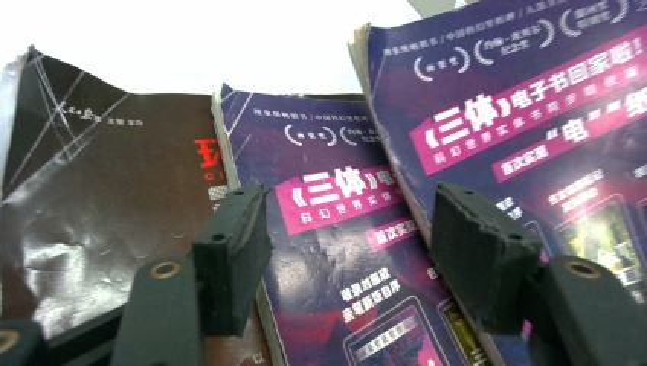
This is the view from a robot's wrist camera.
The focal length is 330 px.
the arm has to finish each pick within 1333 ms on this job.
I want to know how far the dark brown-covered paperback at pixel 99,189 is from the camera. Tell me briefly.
Its depth is about 123 millimeters.

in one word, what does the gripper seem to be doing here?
grasping

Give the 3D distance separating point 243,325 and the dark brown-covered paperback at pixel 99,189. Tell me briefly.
I get 86 millimeters.

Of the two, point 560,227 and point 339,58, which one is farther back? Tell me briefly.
Point 339,58 lies farther out.

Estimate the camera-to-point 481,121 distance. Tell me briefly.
Looks like 171 millimeters.

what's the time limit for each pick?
1333 ms

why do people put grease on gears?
it cuts down friction and wear so the gears turn smoothly and last longer.

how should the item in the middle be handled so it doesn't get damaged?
grip it gently and keep it closed so the cover and pages don't bend or tear.

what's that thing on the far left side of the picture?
a magazine with a dark brown cover

